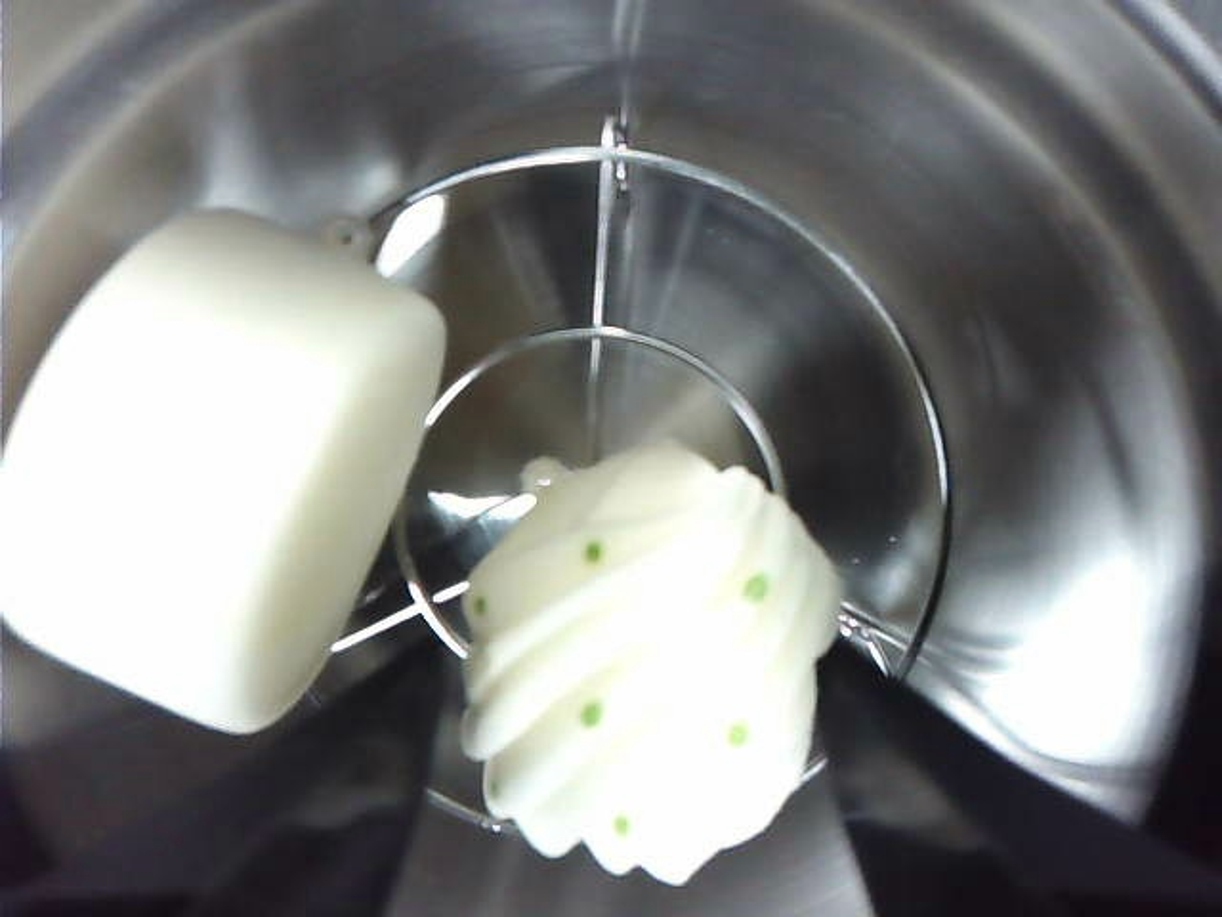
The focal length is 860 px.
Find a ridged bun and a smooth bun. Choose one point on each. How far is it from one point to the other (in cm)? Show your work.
Ridged bun: at (650, 660), depth: about 10.1 cm
Smooth bun: at (212, 469), depth: about 8.7 cm
Gap in the image plane: about 5.0 cm
Depth gap = 10.1 - 8.7 = 1.4 cm
Distance = sqrt(gap in the image plane^2 + depth gap^2) = sqrt(5.0^2 + 1.4^2) = 5.2 cm
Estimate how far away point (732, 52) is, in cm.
12.0
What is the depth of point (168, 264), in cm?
9.1
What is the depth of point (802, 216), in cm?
13.4
